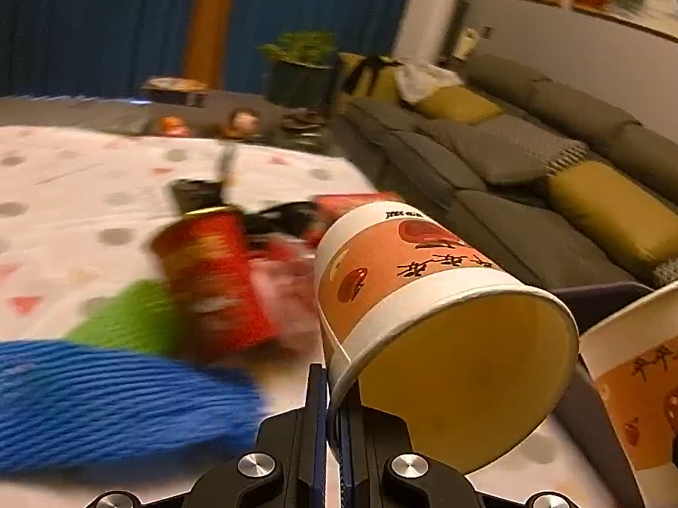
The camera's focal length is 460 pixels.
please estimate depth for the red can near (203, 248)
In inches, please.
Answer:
9.9 inches
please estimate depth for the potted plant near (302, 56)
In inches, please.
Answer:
54.3 inches
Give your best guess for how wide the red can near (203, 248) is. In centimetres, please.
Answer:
4.9 centimetres
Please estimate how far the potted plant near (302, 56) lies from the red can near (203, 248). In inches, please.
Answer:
51.9 inches
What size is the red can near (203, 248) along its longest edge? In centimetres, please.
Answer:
8.4 centimetres
